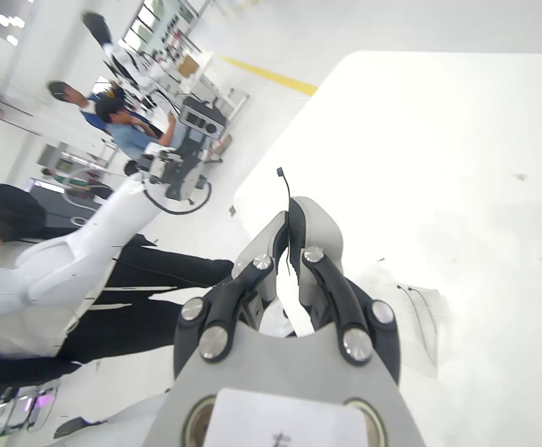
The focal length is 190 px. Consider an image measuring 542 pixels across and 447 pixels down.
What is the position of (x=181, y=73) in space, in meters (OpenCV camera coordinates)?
(-1.332, -1.712, 2.376)

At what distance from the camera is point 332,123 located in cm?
49.4

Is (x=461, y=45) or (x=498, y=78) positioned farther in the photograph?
(x=461, y=45)

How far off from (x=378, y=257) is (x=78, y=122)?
710.6 cm

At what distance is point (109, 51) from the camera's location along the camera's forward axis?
193.2 centimetres

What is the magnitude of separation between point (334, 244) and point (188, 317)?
70 millimetres

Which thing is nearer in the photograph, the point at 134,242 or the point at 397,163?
the point at 397,163

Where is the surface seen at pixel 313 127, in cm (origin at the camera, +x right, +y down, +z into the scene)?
(7.4, -23.1, 53.5)

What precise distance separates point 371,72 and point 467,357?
57.5cm

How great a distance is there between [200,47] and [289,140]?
6.111 m

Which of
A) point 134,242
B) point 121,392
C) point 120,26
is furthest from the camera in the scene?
point 120,26

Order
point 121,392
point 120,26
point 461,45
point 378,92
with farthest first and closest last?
point 120,26, point 121,392, point 461,45, point 378,92

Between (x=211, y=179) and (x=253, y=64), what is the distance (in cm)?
192.2

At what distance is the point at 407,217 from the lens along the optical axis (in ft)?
1.020

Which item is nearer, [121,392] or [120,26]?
[121,392]

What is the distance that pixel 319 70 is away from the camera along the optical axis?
178.1cm

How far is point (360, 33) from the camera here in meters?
1.614

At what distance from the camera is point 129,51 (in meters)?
2.026

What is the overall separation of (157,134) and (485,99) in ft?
9.380

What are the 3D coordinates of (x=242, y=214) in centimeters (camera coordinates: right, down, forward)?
(-13.9, 1.8, 58.9)

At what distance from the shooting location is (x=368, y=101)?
1.462 ft

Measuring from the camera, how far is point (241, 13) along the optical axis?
4042 millimetres

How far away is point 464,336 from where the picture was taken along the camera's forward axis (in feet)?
0.748
